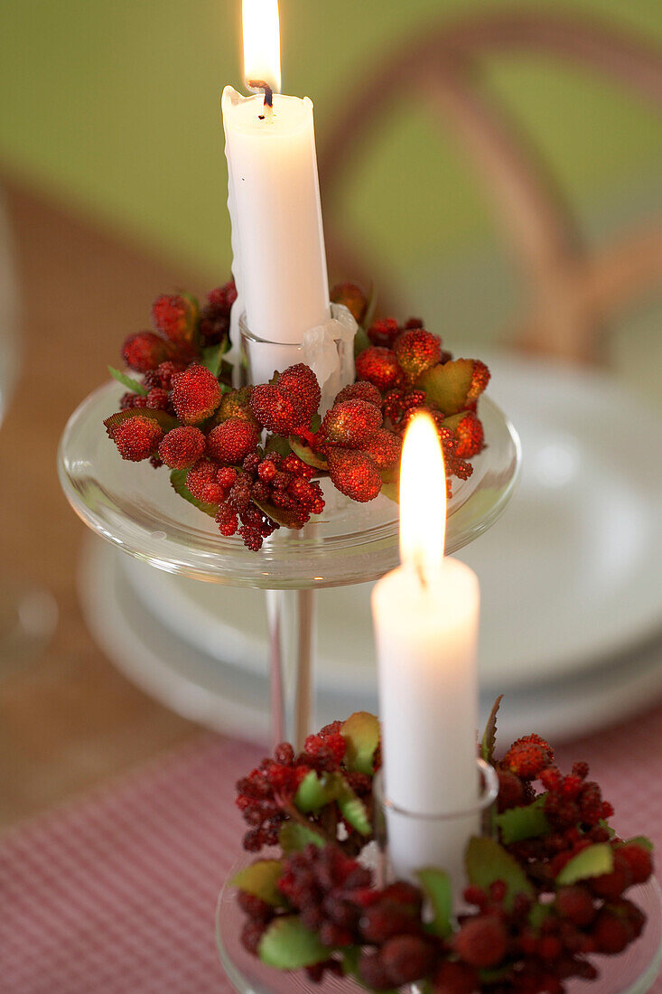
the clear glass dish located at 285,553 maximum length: 10.6cm
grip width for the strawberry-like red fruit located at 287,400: 1.3cm
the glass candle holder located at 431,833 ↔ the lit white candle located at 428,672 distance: 4.4cm
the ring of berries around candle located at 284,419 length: 9.2cm
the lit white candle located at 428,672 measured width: 1.9cm
